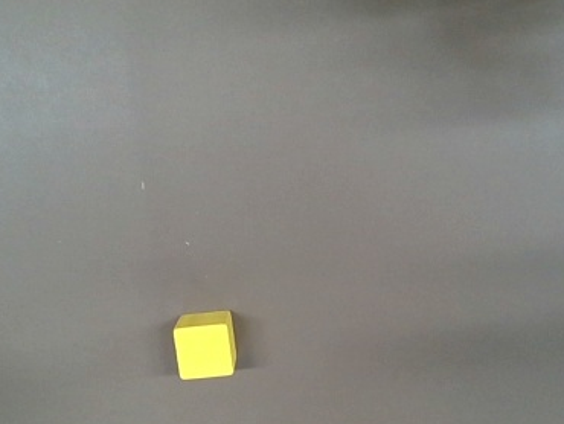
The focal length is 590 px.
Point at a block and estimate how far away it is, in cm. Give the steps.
Pixel: (205, 345)
Endpoints: (173, 349), (236, 342)
Size in pixels = √((236 - 173)² + (349 - 342)²) = 63 px
Actual size ≈ 5.6 cm
Distance = focal length · actual size / size in pixels = 590 · 5.6 / 63 = 52.4 cm
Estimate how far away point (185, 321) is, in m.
0.556
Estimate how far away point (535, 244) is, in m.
0.556
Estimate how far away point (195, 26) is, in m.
0.524
